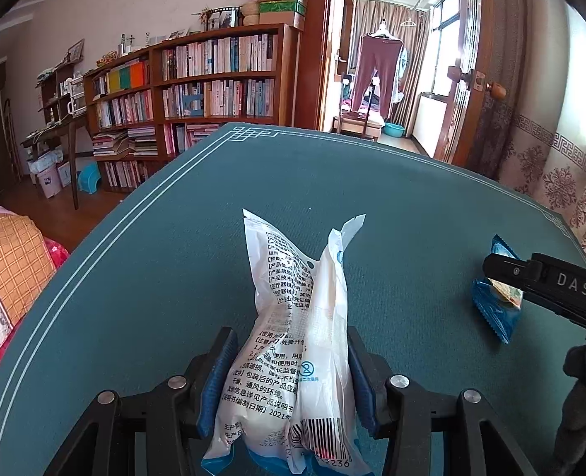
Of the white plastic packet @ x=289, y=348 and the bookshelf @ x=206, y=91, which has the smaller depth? white plastic packet
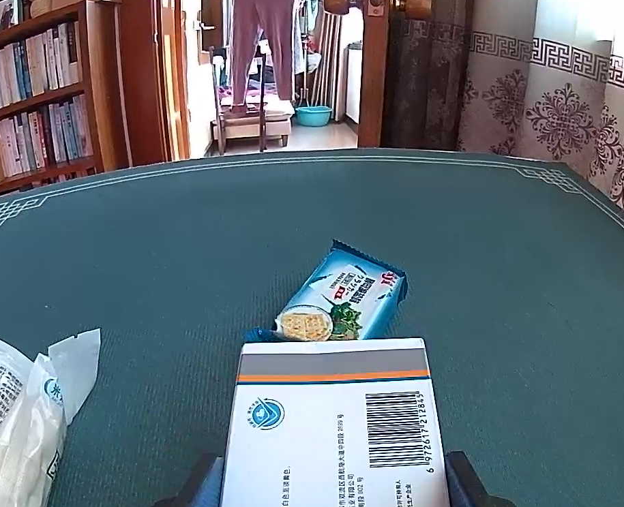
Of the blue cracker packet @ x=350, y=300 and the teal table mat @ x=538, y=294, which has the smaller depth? blue cracker packet
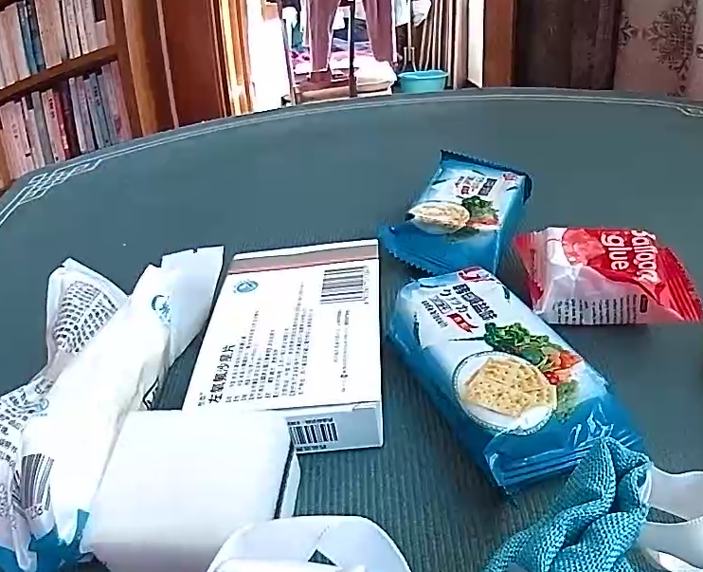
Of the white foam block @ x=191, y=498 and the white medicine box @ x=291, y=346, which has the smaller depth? white foam block
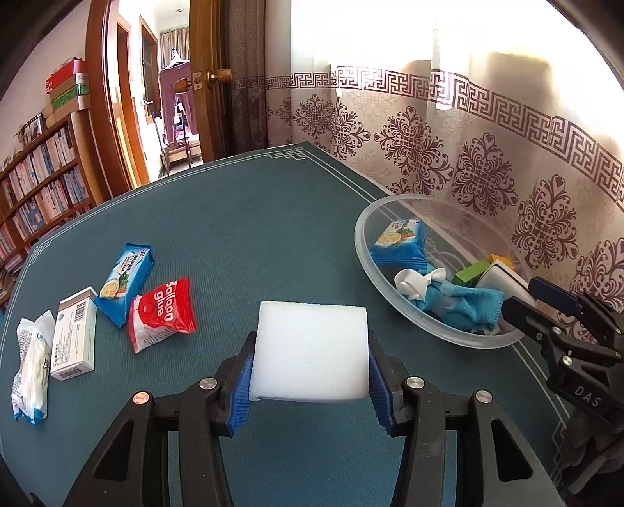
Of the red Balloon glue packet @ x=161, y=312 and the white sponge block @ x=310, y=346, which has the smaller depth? white sponge block
